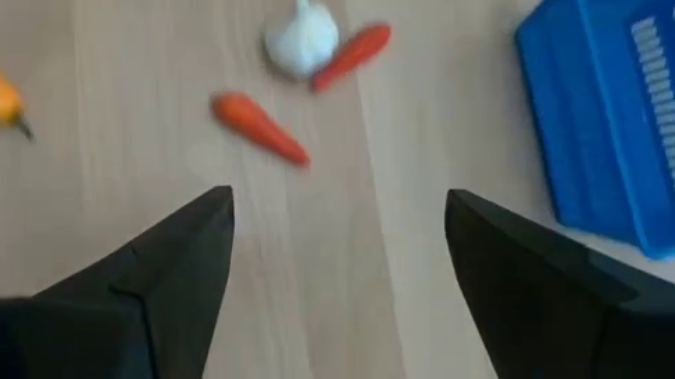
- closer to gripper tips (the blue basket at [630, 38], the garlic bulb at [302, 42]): garlic bulb
